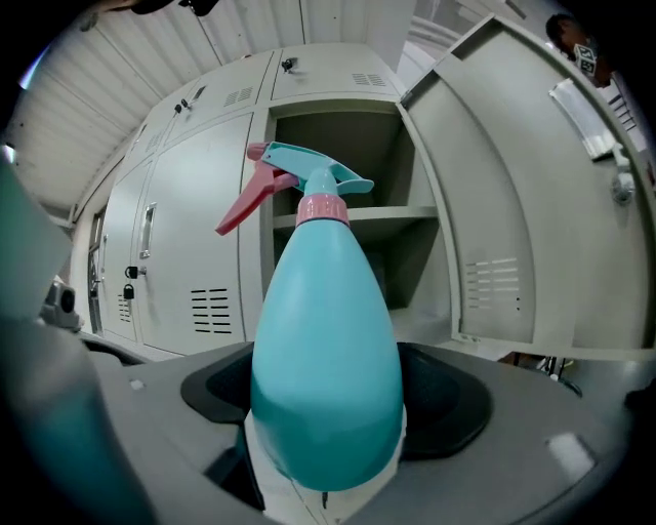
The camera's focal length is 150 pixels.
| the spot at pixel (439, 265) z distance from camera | 25.1 centimetres. |
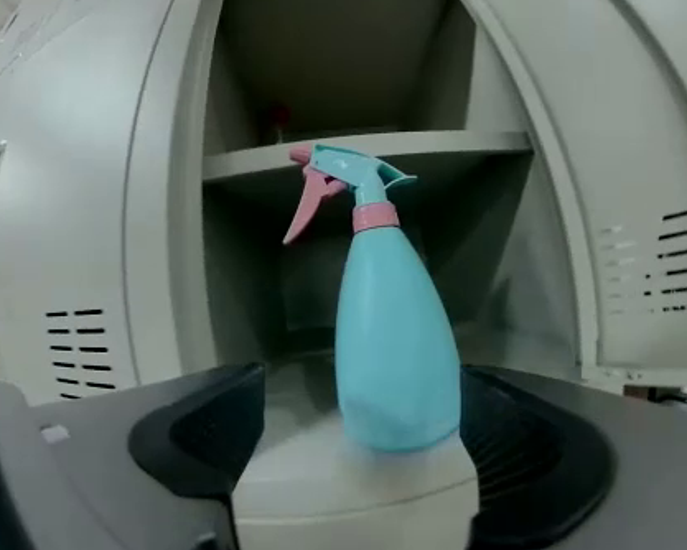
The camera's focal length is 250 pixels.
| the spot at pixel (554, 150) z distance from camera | 12.1 centimetres. |
